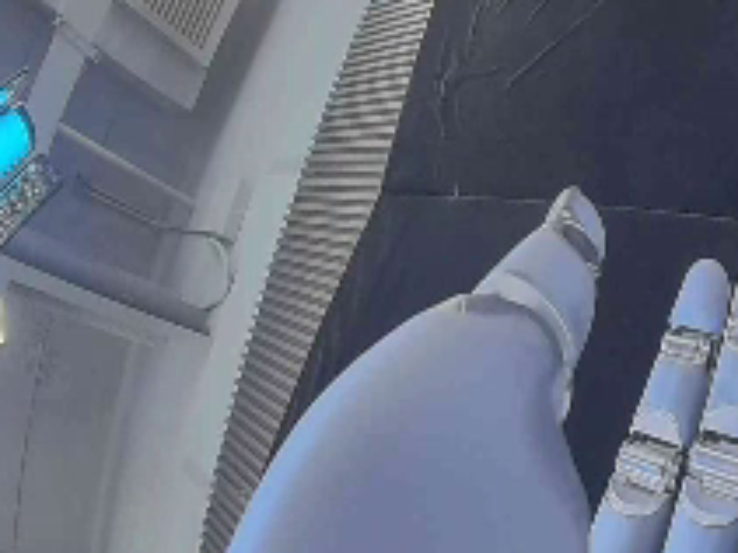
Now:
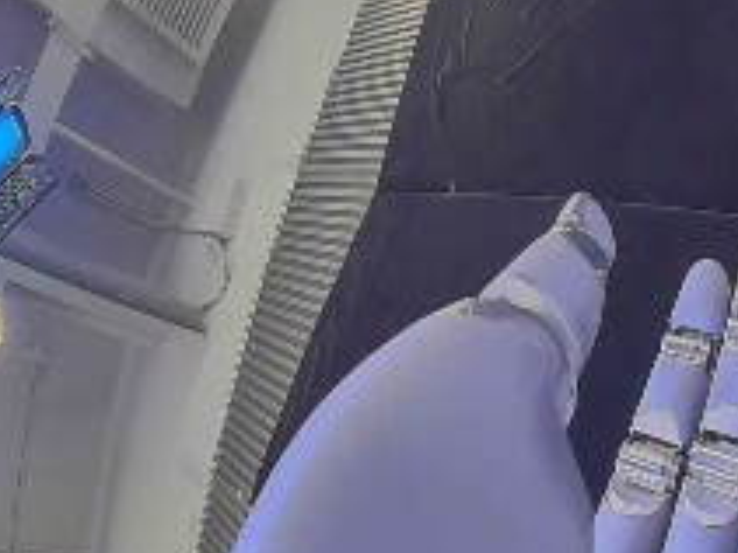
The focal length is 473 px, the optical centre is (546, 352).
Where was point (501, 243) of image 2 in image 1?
[505, 246]
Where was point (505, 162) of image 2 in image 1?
[508, 166]
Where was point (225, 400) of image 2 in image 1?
[228, 401]
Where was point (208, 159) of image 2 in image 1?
[212, 160]
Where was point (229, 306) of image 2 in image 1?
[232, 307]
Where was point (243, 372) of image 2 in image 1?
[245, 373]
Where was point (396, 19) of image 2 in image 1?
[400, 22]
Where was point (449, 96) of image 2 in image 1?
[453, 100]
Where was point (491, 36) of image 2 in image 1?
[495, 40]
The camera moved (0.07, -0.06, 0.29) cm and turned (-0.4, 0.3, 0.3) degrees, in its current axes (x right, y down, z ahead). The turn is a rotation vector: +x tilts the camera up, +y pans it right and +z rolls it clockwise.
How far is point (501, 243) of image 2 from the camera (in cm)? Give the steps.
In image 1: (505, 246)
Lens distortion: too large to triangulate
Depth ≈ 91.9 cm
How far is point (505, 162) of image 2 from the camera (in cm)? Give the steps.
In image 1: (508, 166)
Lens distortion: too large to triangulate
Depth ≈ 95.6 cm
